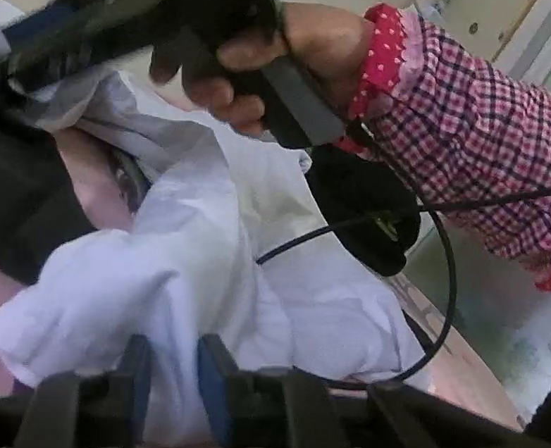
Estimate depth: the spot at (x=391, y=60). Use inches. roughly 10.8 in
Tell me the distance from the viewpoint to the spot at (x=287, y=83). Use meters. roughly 0.257 m
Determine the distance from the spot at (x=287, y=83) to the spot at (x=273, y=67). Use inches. roughly 0.5 in
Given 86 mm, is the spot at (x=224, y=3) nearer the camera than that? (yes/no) no
